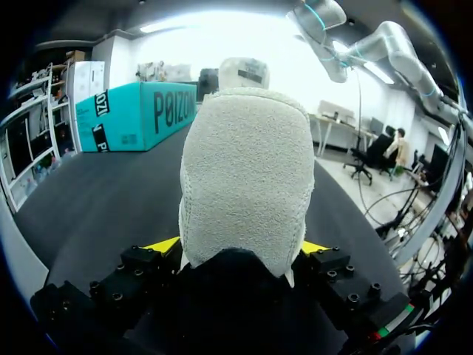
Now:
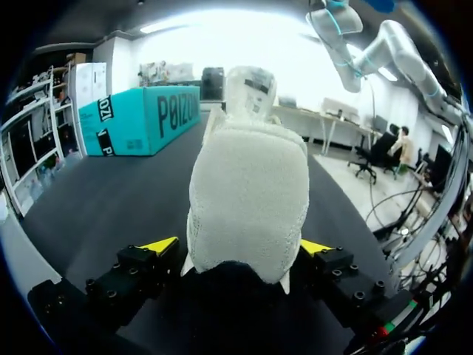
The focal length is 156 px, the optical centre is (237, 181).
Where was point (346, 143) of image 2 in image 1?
[342, 145]
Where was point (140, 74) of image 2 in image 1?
[137, 74]
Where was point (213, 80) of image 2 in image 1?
[210, 81]
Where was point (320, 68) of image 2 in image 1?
[317, 70]
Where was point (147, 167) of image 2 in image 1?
[141, 163]
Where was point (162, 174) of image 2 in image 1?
[156, 170]
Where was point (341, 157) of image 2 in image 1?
[336, 159]
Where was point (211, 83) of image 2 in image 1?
[208, 84]
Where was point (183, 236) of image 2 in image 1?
[177, 228]
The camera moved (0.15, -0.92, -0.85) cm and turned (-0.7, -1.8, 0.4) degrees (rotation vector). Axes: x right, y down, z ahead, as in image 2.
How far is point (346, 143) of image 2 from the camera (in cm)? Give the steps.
In image 1: (342, 145)
Lens distortion: too large to triangulate
Estimated depth ≈ 305.5 cm
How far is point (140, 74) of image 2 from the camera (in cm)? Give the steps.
In image 1: (137, 74)
Lens distortion: too large to triangulate
Estimated depth ≈ 232.1 cm
